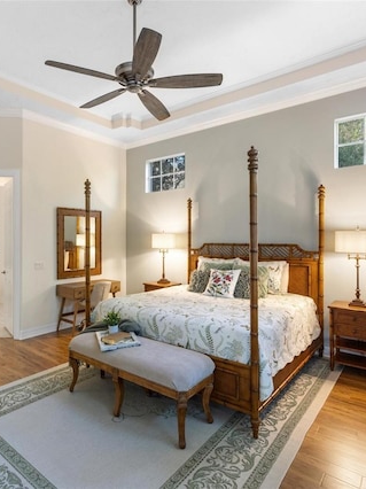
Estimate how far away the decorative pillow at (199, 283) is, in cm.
416.8
